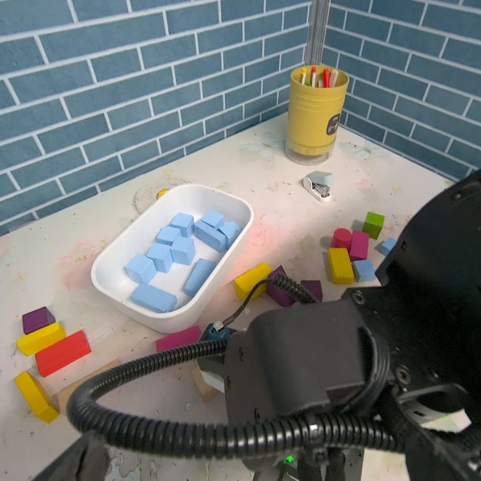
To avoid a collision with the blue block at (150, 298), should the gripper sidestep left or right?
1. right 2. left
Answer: 1
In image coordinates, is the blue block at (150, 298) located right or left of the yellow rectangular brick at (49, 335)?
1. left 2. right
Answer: 2
